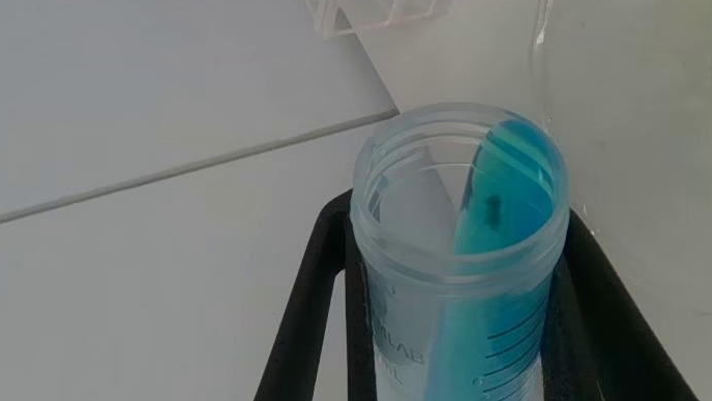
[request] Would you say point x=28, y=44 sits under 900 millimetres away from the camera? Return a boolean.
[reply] true
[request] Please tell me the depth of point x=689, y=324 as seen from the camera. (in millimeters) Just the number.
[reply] 282
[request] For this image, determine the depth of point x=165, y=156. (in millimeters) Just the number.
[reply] 394
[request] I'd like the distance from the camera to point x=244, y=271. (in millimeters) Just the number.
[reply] 374
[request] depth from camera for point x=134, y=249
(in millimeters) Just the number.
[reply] 366
